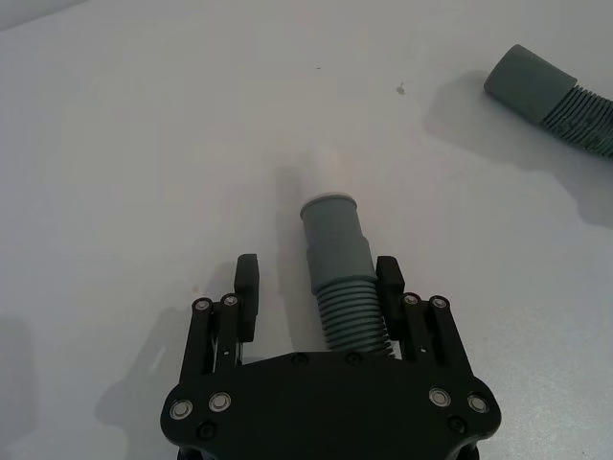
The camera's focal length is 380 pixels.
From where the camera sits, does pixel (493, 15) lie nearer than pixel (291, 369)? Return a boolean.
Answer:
false
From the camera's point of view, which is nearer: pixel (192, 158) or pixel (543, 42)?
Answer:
pixel (192, 158)
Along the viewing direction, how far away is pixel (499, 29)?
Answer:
260 millimetres
